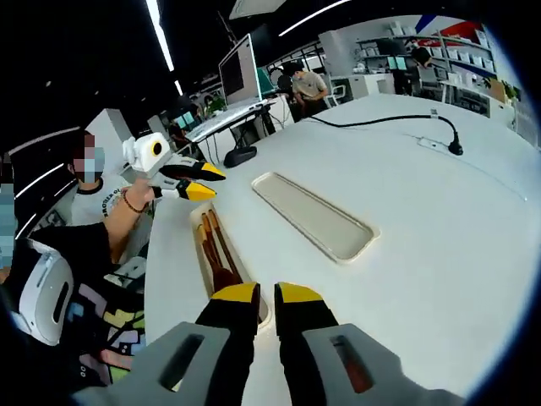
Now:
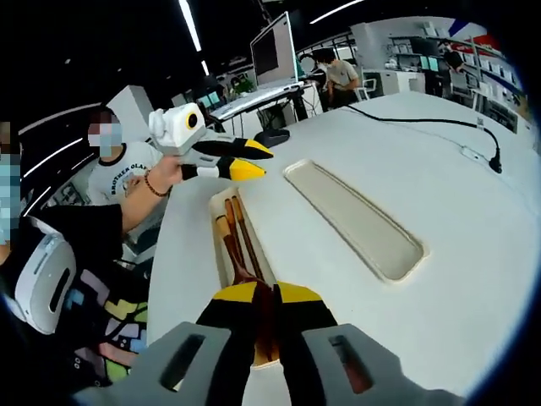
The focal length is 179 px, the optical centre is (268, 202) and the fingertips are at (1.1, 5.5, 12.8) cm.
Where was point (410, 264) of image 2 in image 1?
[361, 245]
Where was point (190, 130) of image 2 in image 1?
[156, 157]
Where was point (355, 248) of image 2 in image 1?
[312, 240]
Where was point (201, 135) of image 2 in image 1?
[167, 160]
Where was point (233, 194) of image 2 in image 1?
[209, 208]
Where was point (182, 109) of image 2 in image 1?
[148, 139]
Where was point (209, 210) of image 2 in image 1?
[190, 224]
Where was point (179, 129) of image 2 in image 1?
[146, 157]
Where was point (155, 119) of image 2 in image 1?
[127, 148]
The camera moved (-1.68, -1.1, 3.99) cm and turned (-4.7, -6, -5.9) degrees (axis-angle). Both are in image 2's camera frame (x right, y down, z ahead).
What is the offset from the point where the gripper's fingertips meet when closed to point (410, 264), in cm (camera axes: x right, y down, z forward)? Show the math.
Match in image 1: (361, 245)
Lens distortion: too large to triangulate
Estimated depth ≈ 11.3 cm
Right of the camera ≈ 12.5 cm
Down from the camera ≈ 5.4 cm
From the fingertips = (right, down, depth) - fingertips = (12.5, 5.4, 11.3) - (1.1, 5.5, 12.8) = (11.4, -0.1, -1.5) cm
Between the fingers? no
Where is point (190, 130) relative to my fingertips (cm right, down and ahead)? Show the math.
Match in image 1: (156, 157)
Lens distortion: too large to triangulate
Estimated depth ≈ 23.6 cm
Right of the camera ≈ -11.7 cm
Down from the camera ≈ -10.9 cm
From the fingertips = (right, down, depth) - fingertips = (-11.7, -10.9, 23.6) - (1.1, 5.5, 12.8) = (-12.8, -16.4, 10.8) cm
Between the fingers? no
